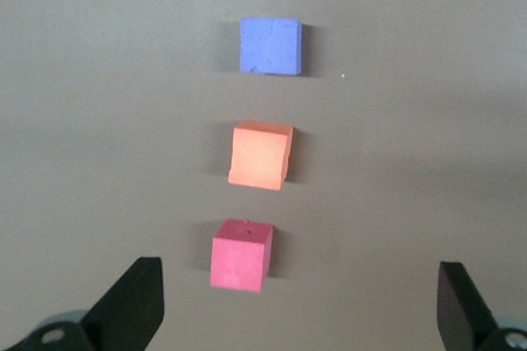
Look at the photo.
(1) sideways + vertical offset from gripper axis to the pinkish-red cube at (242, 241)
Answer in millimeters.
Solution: Shift 90 mm to the left and 118 mm down.
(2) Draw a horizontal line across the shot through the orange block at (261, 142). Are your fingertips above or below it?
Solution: The fingertips appear below the orange block at (261, 142) in the shot.
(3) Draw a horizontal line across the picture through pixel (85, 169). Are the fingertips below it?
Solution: Yes.
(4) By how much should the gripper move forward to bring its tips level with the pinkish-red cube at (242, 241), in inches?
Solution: Roughly 14.1 in ahead of the tips.
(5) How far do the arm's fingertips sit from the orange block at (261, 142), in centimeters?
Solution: About 35.7 cm straight-line.
